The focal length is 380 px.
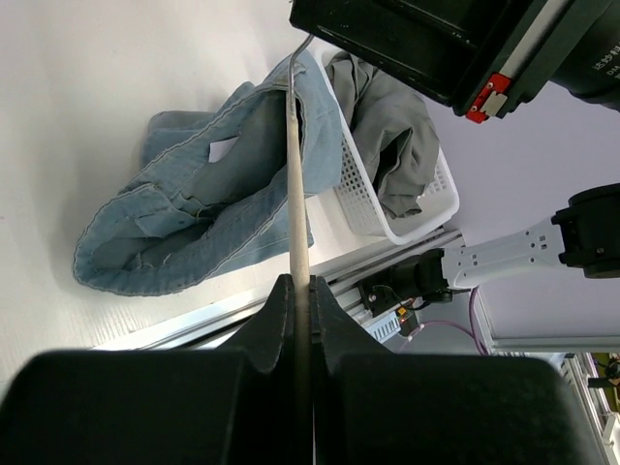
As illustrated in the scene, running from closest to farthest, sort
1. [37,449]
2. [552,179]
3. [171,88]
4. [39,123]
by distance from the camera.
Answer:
[37,449] < [39,123] < [171,88] < [552,179]

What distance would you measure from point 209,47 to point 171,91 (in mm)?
115

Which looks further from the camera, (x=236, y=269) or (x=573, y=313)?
(x=573, y=313)

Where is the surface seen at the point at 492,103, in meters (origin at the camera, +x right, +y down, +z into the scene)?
(0.073, -0.054, 0.152)

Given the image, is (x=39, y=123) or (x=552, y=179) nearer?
(x=39, y=123)

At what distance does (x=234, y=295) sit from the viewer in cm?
51.5

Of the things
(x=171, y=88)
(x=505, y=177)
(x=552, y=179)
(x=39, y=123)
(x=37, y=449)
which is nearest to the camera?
(x=37, y=449)

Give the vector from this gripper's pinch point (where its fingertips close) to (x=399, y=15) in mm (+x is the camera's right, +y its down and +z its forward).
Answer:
(38, -109, 3)

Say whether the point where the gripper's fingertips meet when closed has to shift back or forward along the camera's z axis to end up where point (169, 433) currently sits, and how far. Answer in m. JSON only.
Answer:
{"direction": "back", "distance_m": 0.114}

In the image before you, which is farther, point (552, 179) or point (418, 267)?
point (552, 179)

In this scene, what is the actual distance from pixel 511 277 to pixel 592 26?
2.748ft

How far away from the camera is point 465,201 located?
902mm

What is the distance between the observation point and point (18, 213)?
15.11 inches

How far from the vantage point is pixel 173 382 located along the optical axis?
37 millimetres

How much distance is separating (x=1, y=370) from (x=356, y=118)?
26.43 inches

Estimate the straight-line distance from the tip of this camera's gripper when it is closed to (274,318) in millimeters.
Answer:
49

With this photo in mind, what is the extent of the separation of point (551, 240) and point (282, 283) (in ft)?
1.417

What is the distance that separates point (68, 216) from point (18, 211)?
0.043m

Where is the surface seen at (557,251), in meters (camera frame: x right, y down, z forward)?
(0.288, 0.018, 0.438)

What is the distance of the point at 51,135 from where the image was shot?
1.376ft

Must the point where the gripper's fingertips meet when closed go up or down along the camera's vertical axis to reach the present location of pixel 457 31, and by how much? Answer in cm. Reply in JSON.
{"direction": "up", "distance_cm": 10.1}

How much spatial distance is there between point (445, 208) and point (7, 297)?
2.219ft

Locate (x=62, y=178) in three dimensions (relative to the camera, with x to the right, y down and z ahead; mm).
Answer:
(-277, -64, 416)

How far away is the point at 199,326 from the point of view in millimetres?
474

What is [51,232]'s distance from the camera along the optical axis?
1.306 ft

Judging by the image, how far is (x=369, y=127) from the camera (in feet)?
1.956

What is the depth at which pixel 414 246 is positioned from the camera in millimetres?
813
